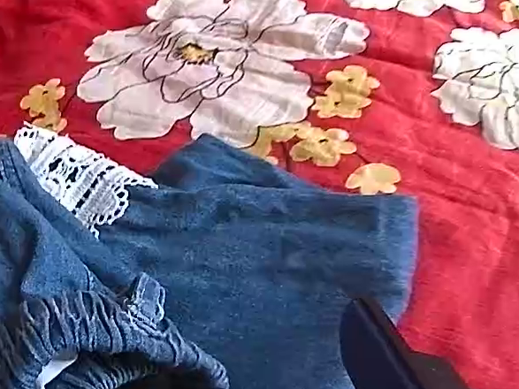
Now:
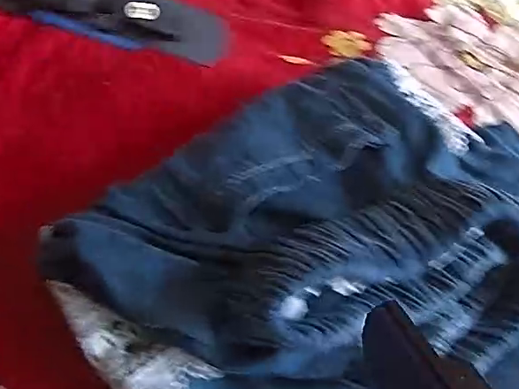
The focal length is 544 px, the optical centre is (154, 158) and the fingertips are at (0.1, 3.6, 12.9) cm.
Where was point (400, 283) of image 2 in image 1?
out of view
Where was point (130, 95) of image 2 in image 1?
out of view
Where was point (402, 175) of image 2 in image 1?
out of view
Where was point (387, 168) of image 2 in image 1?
out of view
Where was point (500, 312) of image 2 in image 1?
out of view
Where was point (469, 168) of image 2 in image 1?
[137, 232]
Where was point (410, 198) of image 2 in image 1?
out of view
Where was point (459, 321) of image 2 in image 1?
out of view
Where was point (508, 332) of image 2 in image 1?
out of view
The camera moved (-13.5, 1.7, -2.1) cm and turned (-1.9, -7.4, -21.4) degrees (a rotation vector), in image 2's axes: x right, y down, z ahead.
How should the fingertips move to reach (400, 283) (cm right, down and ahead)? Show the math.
Same point in image 1: out of view, so can't triangulate
Depth: about 15.3 cm
Right of the camera: about 7.6 cm
Down from the camera: about 3.9 cm
From the fingertips = (right, down, depth) - fingertips = (7.6, 3.9, 15.3) - (0.1, 3.6, 12.9) = (7.5, 0.3, 2.4) cm
Is that point where the fingertips would close? no
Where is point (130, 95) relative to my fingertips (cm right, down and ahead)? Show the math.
Same point in image 1: out of view, so can't triangulate
Depth: about 31.5 cm
Right of the camera = (x - centre x) * depth / focal length = (130 - 154) * 31.5 / 544 = -1.4 cm
Down from the camera = (y - centre y) * depth / focal length = (95 - 158) * 31.5 / 544 = -3.6 cm
From the fingertips = (right, down, depth) - fingertips = (-1.4, -3.6, 31.5) - (0.1, 3.6, 12.9) = (-1.5, -7.2, 18.6) cm
Is that point where the fingertips would close? no
